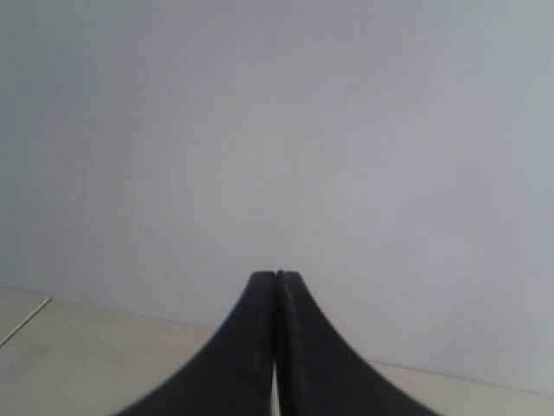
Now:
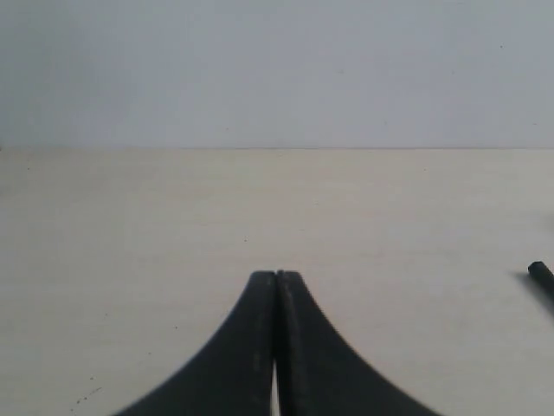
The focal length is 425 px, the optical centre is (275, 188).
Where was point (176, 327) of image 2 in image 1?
out of view
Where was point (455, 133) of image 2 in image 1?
[446, 363]
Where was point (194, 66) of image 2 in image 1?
[234, 268]
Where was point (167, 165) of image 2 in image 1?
[192, 344]
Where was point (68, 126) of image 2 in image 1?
[120, 293]
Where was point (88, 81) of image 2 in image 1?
[148, 264]
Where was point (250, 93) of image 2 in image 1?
hidden
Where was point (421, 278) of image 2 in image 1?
out of view
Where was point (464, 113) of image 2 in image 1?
[454, 348]
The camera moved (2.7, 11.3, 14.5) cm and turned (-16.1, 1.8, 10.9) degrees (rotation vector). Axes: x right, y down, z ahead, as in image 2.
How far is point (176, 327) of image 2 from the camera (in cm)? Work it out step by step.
Same point in image 1: out of view, so can't triangulate
Depth by eye: about 36.3 cm
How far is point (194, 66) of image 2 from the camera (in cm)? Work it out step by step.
Same point in image 1: (234, 268)
Lens distortion: small
Corrected for the turn = (234, 268) rotated by (16.1, -1.8, -10.9) degrees = (226, 156)
Shift in y = 156 - 66 = 90 px
Pixels from centre = 156 - 188 = -32 px
Depth = (focal length * move down - pixels from centre * move ahead) / shift = (425 * 11.3 - (-32) * 14.5) / 90 = (4802.5 - (-464)) / 90 = 5266.5 / 90 = 58.5 cm
